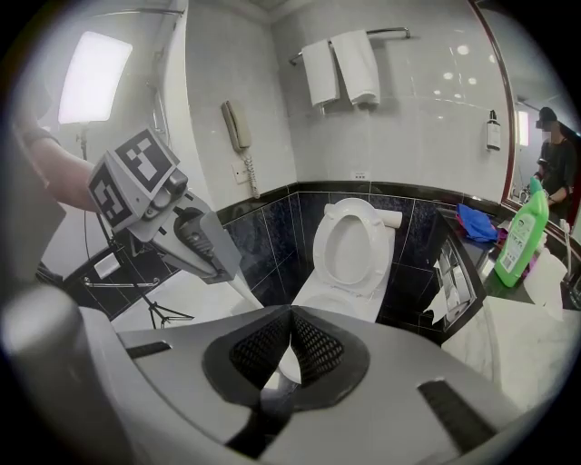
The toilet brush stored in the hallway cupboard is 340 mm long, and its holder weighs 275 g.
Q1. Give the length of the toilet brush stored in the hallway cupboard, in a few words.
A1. 340 mm

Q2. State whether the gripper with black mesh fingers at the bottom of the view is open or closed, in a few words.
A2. Closed, or nearly so

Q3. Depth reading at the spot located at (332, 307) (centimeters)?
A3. 69.7 centimetres, roughly.

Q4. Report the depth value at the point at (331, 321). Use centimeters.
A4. 7.7 centimetres or so.

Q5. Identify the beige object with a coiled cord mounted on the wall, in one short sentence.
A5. It is a wall-mounted telephone.

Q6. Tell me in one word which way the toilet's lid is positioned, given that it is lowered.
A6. Raised

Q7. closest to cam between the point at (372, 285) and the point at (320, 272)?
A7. The point at (372, 285), by the look of it.

